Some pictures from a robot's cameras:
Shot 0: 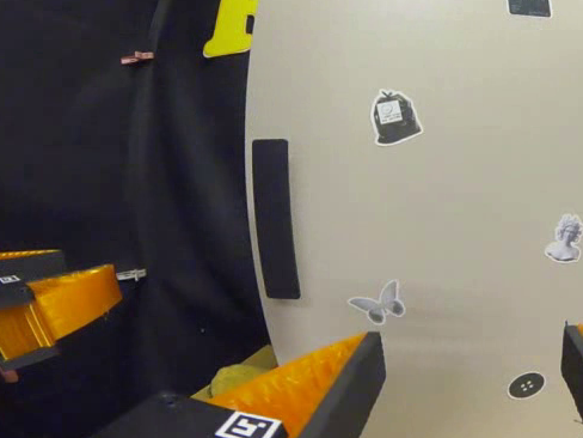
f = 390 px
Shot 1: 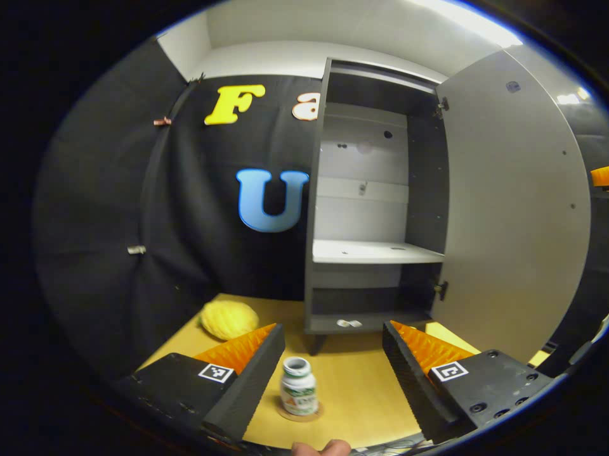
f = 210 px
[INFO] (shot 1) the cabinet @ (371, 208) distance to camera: 670 mm
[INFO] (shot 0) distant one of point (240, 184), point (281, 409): Point (240, 184)
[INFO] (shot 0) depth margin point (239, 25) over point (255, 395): 902 mm
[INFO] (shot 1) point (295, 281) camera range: 841 mm
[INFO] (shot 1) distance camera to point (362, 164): 653 mm
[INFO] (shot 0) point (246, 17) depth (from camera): 1007 mm
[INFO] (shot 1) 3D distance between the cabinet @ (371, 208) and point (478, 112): 500 mm
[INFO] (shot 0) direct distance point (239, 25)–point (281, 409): 1153 mm
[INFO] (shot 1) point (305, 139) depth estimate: 796 mm
